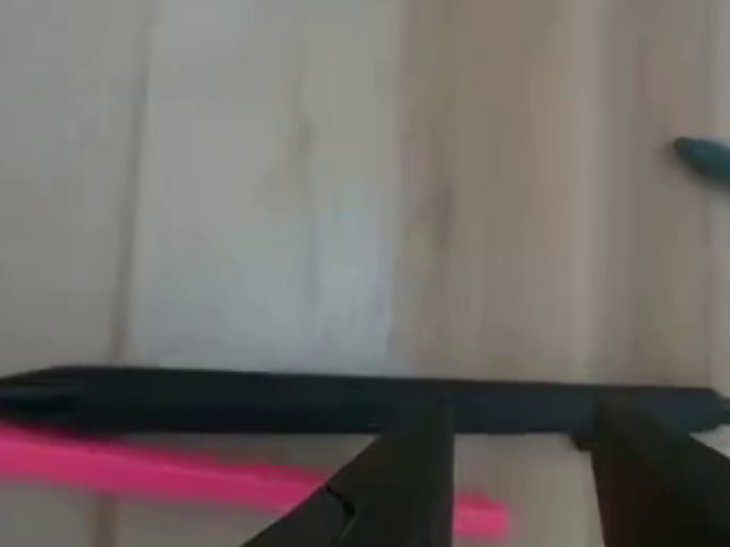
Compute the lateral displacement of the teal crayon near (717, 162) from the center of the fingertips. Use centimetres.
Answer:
right 4.9 cm
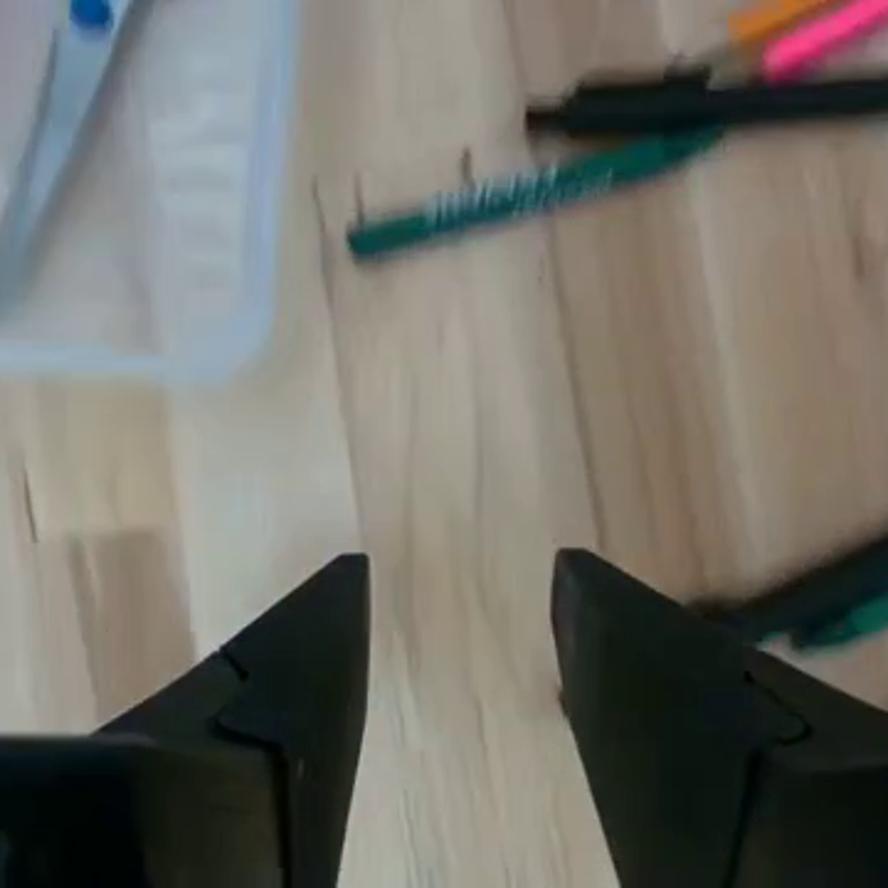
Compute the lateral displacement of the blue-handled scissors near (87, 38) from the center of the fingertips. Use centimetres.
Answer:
left 8.5 cm
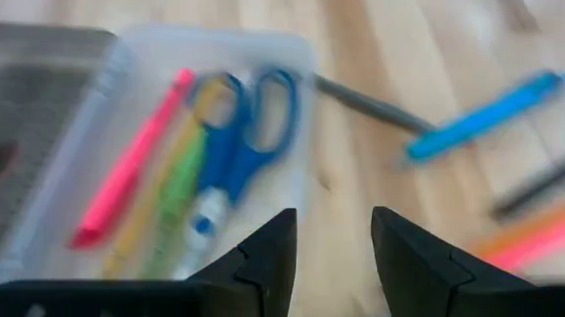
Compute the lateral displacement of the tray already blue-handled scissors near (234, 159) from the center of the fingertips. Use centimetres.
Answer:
left 5.5 cm
